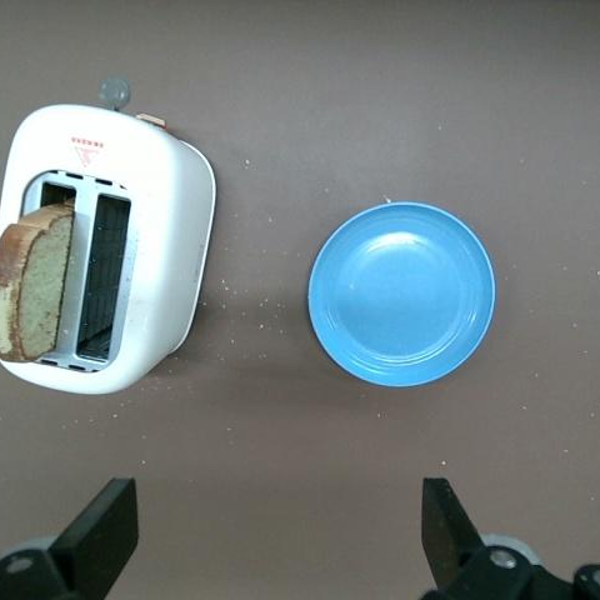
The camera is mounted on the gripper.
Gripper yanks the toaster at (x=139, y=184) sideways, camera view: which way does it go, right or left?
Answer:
right
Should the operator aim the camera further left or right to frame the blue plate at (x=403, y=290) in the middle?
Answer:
right
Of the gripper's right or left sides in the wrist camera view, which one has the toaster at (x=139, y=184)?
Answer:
left
